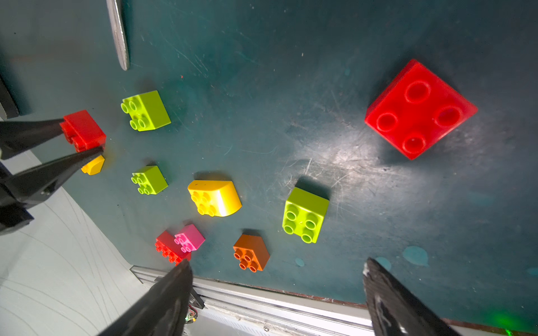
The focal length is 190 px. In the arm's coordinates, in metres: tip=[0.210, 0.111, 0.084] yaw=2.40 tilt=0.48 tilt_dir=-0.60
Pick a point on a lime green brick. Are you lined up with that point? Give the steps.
Lime green brick: pixel (307, 207)
Where the gripper would land: (317, 187)
Gap right in the picture ≈ -0.002 m
Gap up in the picture ≈ -0.008 m
Picture right, in the arm's axes = (cos(yaw), sin(yaw)) = (cos(2.40), sin(2.40)) = (-0.737, 0.675)
Picture up, in the arm's axes = (-sin(yaw), cos(yaw)) = (-0.675, -0.737)
Move = gap right × picture right + gap up × picture up = -0.002 × (-0.737, 0.675) + (-0.008) × (-0.675, -0.737) = (0.007, 0.005) m
Goal = tip + move = (0.210, 0.111) + (0.007, 0.005) = (0.217, 0.116) m
Length of the move = √(0.007² + 0.005²) = 0.009 m
Lined up (within 0.02 m)? 0.009 < 0.02, so yes
